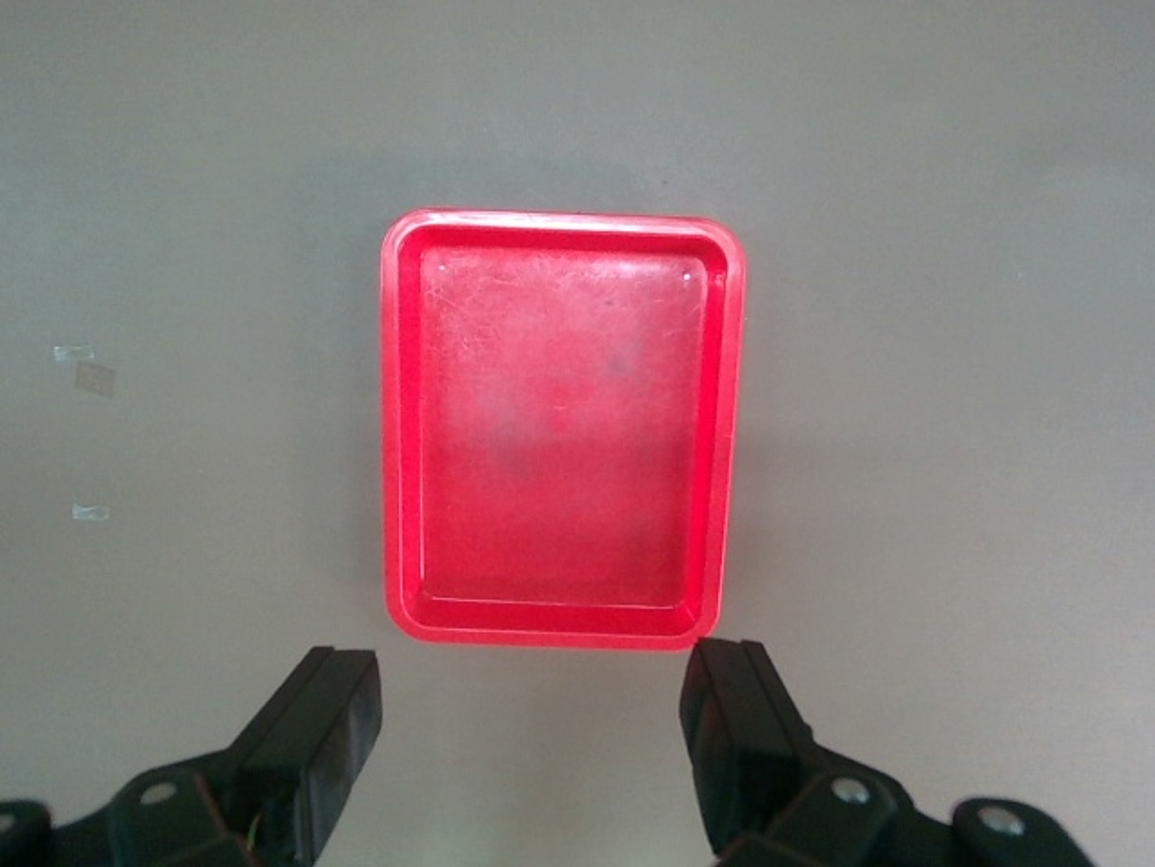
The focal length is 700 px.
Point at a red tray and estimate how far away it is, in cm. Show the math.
Pixel: (560, 347)
Opposite edges: (550, 643), (565, 216)
Span in pixels = sqrt((565 - 550)**2 + (643 - 216)**2) = 427 px
Real span ~ 33.0 cm
Distance from the camera = focal length * real span / span in pixels = 700 * 33.0 / 427 = 54.1 cm
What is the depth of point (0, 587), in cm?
58.6
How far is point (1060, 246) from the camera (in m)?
0.527
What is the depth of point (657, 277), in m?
0.534
